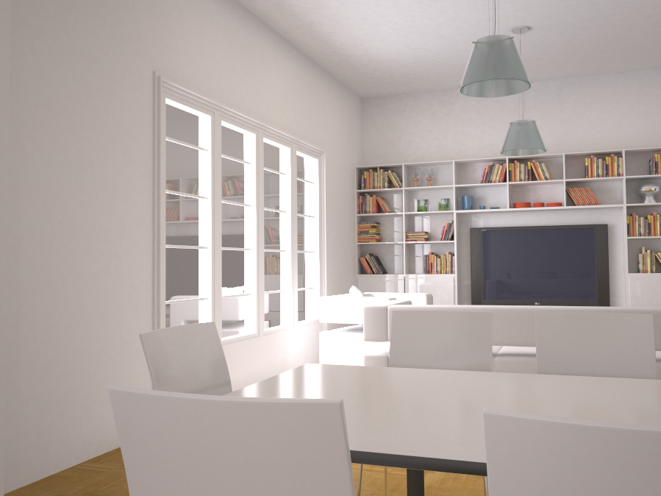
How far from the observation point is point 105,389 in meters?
4.07

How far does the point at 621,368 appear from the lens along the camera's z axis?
2.74 metres

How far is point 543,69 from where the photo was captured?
789cm

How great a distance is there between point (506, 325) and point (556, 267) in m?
4.06

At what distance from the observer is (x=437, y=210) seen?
28.6ft

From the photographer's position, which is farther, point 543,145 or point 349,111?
point 349,111

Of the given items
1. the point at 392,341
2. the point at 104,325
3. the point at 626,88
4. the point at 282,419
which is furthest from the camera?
the point at 626,88

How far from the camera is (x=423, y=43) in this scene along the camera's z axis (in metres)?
6.93

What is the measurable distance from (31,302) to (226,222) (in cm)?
228

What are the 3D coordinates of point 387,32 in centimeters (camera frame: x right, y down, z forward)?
(58, -219, 659)

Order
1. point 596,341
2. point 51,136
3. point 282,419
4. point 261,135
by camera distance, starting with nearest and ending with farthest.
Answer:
point 282,419, point 596,341, point 51,136, point 261,135

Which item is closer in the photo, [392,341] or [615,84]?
[392,341]

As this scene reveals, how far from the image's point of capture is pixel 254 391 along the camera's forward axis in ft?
7.32

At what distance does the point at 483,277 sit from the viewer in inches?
331

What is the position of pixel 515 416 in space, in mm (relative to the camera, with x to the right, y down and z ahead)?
(272, 249, 966)

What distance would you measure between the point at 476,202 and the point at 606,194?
5.21 feet

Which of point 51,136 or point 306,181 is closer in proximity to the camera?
point 51,136

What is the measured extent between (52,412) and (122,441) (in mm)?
2708

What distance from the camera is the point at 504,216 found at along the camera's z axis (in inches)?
332

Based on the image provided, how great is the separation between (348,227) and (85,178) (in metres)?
4.93

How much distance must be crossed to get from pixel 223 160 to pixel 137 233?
4.67 ft

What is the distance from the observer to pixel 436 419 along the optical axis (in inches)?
70.6

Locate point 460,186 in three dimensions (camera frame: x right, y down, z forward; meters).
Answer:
(1.68, -0.79, 8.38)
